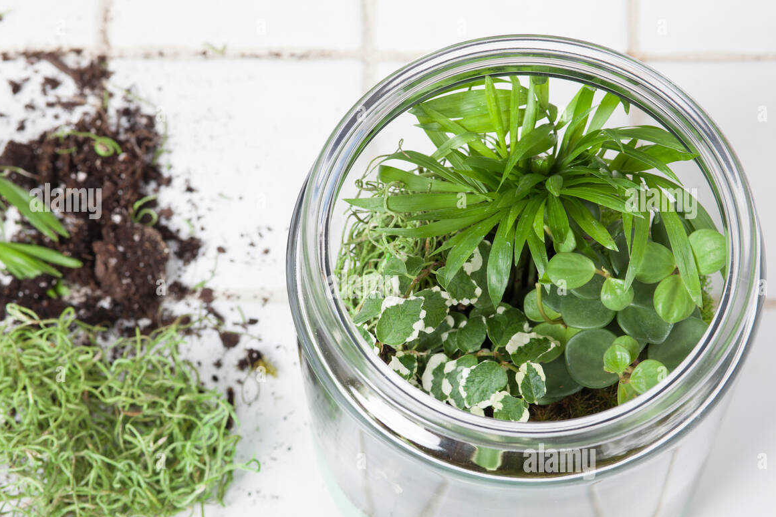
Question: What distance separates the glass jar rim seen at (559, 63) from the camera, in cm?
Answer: approx. 33 cm

